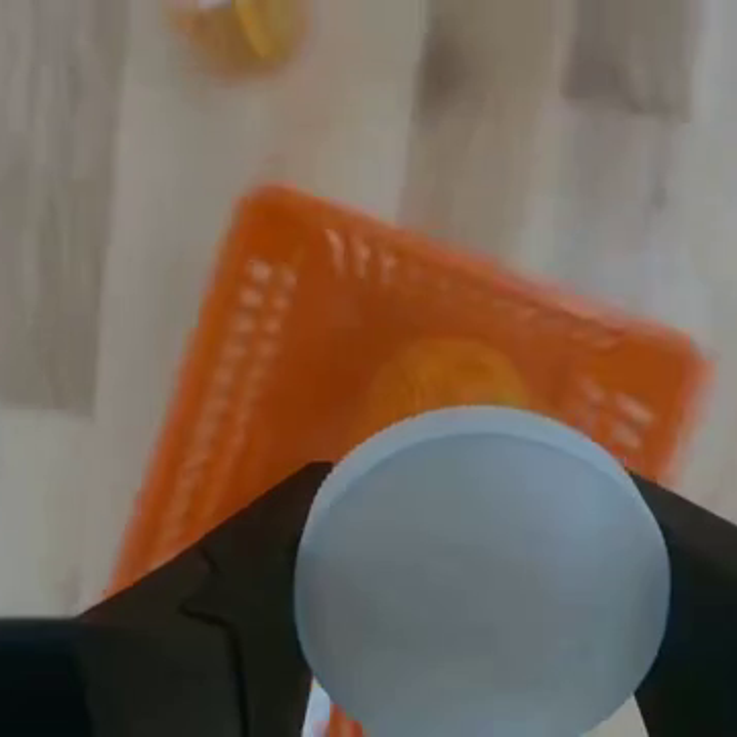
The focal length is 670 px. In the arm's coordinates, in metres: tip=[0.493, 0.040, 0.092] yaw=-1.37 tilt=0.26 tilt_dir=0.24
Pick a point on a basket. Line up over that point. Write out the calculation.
Basket: at (338, 287)
Spot straight below the gripper: (460, 485)
Offset right in the image ≈ -0.030 m
Offset up in the image ≈ 0.035 m
Image right, in the arm's axes = (cos(yaw), sin(yaw)) = (cos(-1.37), sin(-1.37)) = (0.199, -0.980)
Image up, in the arm's axes = (-sin(yaw), cos(yaw)) = (0.980, 0.199)
Move = offset right · image right + offset up · image up = -0.030 · (0.199, -0.980) + 0.035 · (0.980, 0.199) = (0.028, 0.036) m
Target = tip + move = (0.493, 0.040) + (0.028, 0.036) = (0.521, 0.076) m
Length of the move = √(0.028² + 0.036²) = 0.046 m
Lined up already (within 0.02 m)? 0.046 ≥ 0.02, so no
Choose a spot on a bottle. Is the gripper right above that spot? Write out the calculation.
Bottle: at (265, 33)
Spot straight below the gripper: (460, 485)
Offset right in the image ≈ -0.050 m
Offset up in the image ≈ 0.107 m
Image right, in the arm's axes = (cos(yaw), sin(yaw)) = (cos(-1.37), sin(-1.37)) = (0.199, -0.980)
Image up, in the arm's axes = (-sin(yaw), cos(yaw)) = (0.980, 0.199)
Move = offset right · image right + offset up · image up = -0.050 · (0.199, -0.980) + 0.107 · (0.980, 0.199) = (0.095, 0.070) m
Target = tip + move = (0.493, 0.040) + (0.095, 0.070) = (0.588, 0.110) m
Length of the move = √(0.095² + 0.070²) = 0.118 m
Lined up (within 0.02 m)? 0.118 ≥ 0.02, so no
